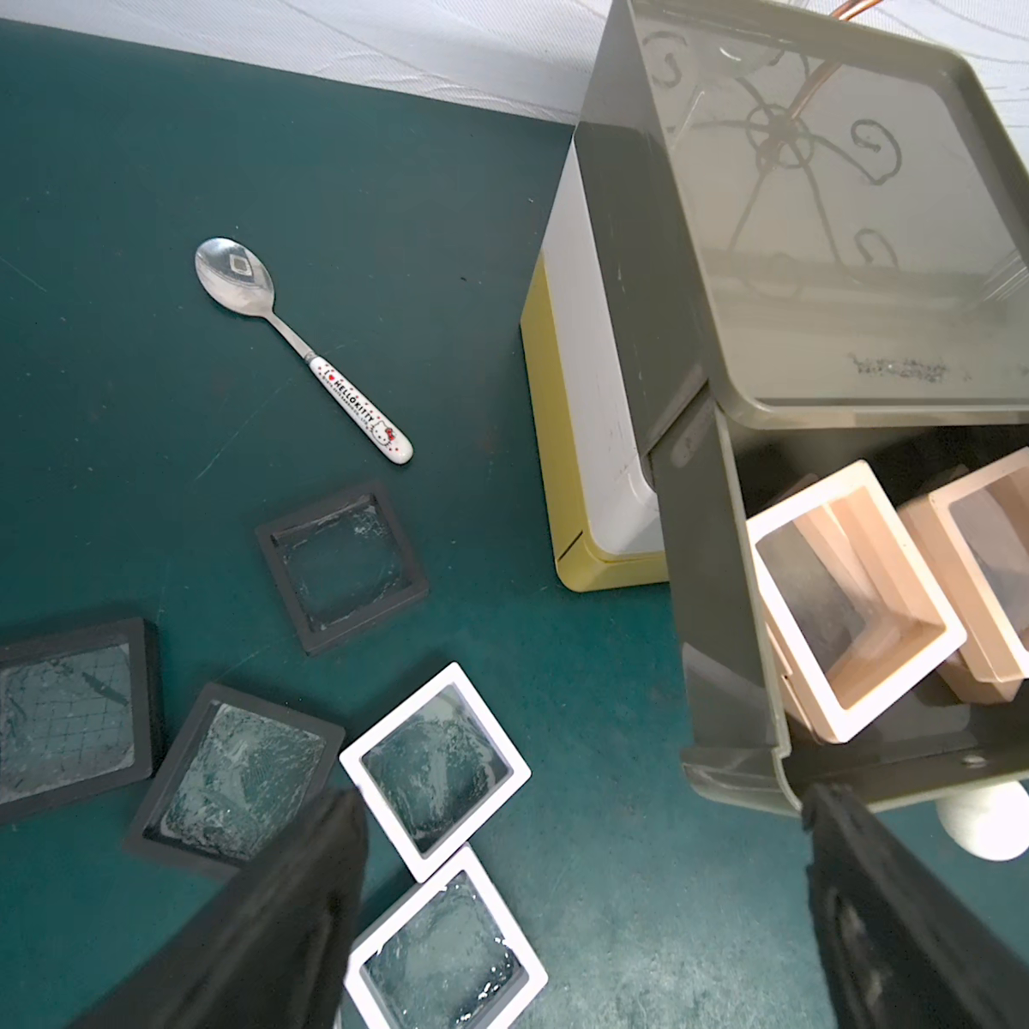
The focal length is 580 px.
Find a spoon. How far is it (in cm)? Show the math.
Pixel: (298, 343)
Edges: (201, 244), (412, 456)
Span in pixels = sqrt((412 - 201)^2 + (456 - 244)^2) = 299 px
Real span: about 17.6 cm
Depth = focal length * real span / span in pixels = 580 * 17.6 / 299 = 34.1 cm
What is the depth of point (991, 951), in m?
0.061
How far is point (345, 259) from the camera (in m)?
0.392
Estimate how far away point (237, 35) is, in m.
0.421
